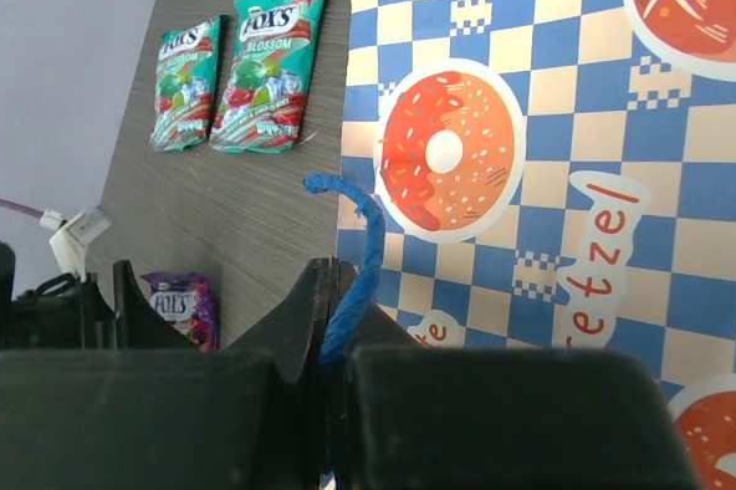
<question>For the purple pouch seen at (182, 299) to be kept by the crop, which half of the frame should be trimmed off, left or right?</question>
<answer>right</answer>
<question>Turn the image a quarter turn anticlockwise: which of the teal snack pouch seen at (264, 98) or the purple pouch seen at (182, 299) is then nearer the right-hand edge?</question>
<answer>the purple pouch</answer>
